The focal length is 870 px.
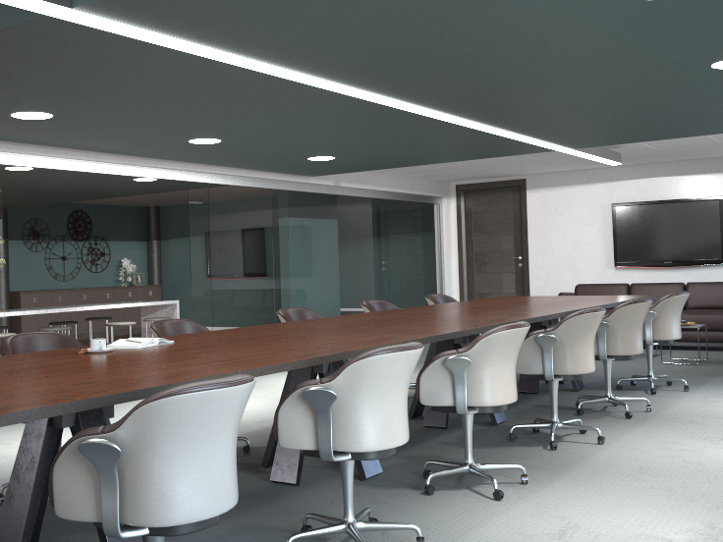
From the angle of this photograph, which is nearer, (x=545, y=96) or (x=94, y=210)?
(x=545, y=96)

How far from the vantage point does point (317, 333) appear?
4.39 m

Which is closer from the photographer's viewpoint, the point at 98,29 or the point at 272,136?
the point at 98,29

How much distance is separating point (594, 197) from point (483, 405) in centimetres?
813

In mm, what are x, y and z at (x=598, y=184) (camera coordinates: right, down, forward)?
(3052, -1124, 11438)

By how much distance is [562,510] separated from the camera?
3686mm

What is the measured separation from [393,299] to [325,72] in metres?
6.98

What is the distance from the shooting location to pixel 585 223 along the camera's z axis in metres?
11.5

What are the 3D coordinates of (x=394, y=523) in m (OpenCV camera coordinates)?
(0.12, 0.92, 3.20)

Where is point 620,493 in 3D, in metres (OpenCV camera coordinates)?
(1.14, 0.98, 3.93)

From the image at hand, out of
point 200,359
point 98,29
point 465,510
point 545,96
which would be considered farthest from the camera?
point 545,96

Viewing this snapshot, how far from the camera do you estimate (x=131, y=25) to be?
3.42 m

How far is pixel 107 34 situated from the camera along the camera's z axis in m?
3.54

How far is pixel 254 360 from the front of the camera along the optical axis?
316 centimetres

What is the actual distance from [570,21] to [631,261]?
793cm

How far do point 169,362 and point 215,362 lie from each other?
0.60 ft

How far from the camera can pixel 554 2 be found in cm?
340

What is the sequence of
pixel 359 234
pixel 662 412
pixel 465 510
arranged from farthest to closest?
1. pixel 359 234
2. pixel 662 412
3. pixel 465 510

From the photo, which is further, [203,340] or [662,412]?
[662,412]

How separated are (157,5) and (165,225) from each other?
1262 cm

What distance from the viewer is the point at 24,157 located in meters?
6.45

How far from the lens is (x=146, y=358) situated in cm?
333

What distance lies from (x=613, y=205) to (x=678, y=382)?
14.2 ft
